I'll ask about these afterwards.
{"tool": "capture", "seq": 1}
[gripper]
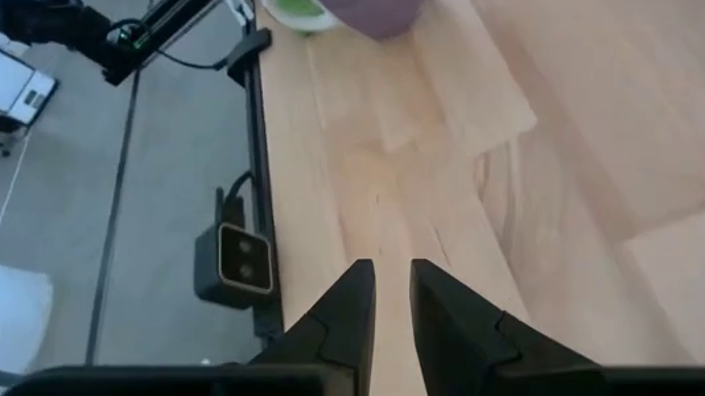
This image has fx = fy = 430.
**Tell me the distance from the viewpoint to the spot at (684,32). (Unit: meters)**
0.21 m.

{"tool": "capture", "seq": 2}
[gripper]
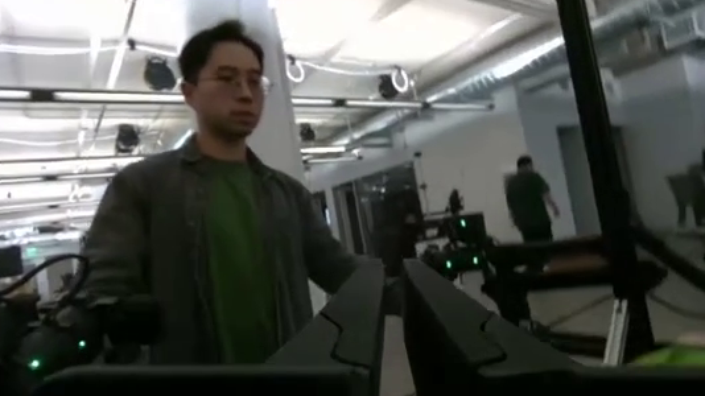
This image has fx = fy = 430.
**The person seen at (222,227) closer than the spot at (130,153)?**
Yes.

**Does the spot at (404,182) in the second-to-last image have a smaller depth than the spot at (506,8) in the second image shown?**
Yes.

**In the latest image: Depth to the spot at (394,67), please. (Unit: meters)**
5.19 m.

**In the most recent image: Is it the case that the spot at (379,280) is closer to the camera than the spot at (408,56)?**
Yes.

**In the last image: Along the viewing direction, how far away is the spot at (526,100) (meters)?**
5.28 m.

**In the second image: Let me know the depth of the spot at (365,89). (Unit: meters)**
5.29 m.

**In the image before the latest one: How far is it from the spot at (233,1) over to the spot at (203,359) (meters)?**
1.33 m.

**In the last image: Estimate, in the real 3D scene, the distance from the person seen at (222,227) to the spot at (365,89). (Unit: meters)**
4.74 m.

